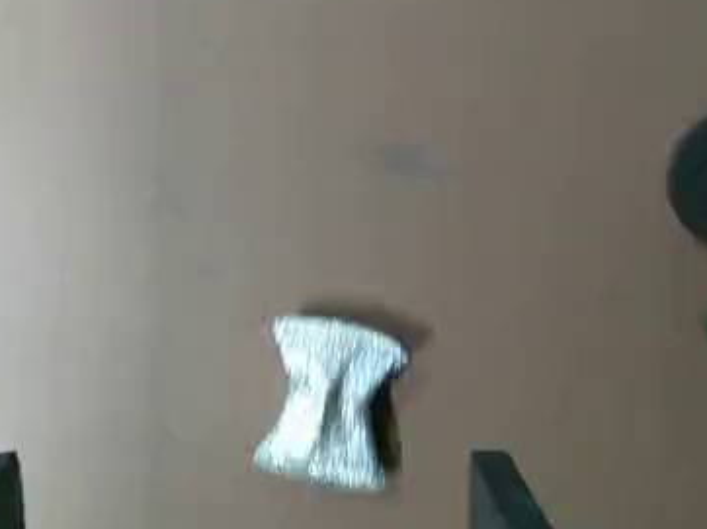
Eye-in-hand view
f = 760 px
How far does the silver sponge cloth at pixel (x=336, y=358) sit to either side of the jaws?
(A) left 3.7 cm (B) right 3.7 cm
Answer: B
Compute the distance along the gripper's forward axis from the finger tips to the silver sponge cloth at pixel (x=336, y=358).
(A) 349.0 cm (B) 163.4 cm (C) 76.5 cm (D) 35.8 cm
Answer: D
